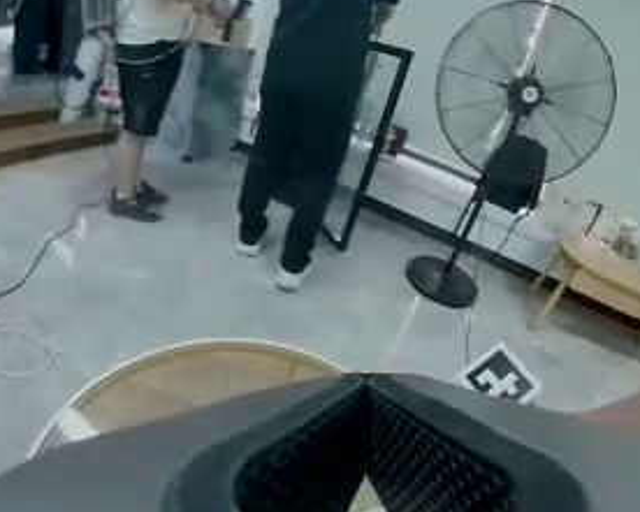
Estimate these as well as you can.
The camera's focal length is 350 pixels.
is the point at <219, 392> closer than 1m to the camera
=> yes
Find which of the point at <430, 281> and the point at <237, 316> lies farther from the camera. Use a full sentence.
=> Comparing how far the point at <430, 281> and the point at <237, 316> are from the camera, the farther is the point at <430, 281>.
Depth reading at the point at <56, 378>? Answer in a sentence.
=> The camera's distance to the point at <56, 378> comes out to 0.89m.
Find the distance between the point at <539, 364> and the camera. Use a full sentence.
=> Seen from the camera, the point at <539, 364> lies at a depth of 1.42m.
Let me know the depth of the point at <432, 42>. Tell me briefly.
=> Measured from the camera, the point at <432, 42> is 1.89m away.
